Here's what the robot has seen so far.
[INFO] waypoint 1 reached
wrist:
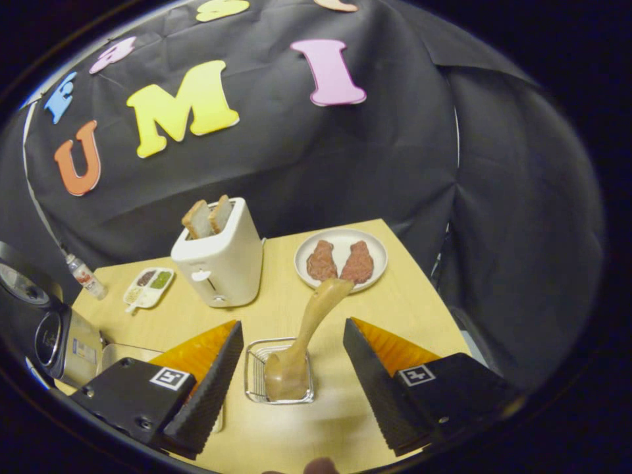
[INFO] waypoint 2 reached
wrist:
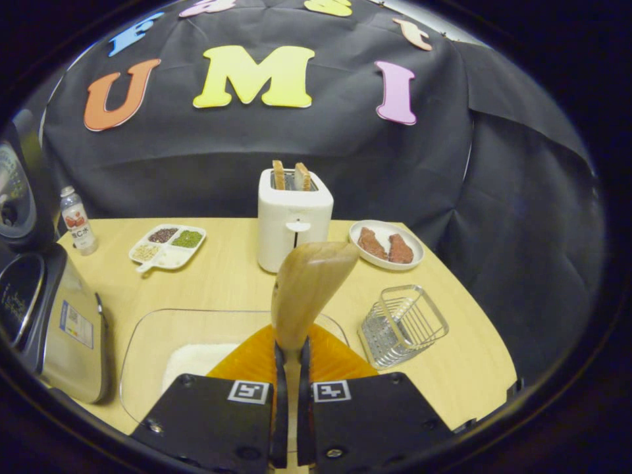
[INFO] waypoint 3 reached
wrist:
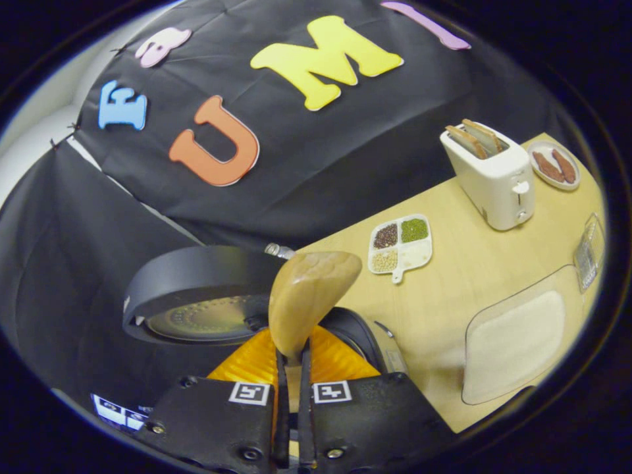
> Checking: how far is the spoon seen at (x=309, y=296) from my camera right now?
About 8.7 cm.
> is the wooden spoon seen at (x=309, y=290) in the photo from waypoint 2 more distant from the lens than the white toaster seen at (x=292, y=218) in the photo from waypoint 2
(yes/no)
No.
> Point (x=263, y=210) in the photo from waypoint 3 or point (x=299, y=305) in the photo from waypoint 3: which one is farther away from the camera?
Point (x=263, y=210) in the photo from waypoint 3 is further away.
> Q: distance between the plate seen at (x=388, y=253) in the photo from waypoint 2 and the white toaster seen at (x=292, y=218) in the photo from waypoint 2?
Roughly 29.5 cm in a straight line.
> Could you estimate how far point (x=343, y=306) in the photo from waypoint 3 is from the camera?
About 49.9 cm.
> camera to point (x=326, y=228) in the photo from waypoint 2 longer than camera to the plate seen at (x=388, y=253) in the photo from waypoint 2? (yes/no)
No.
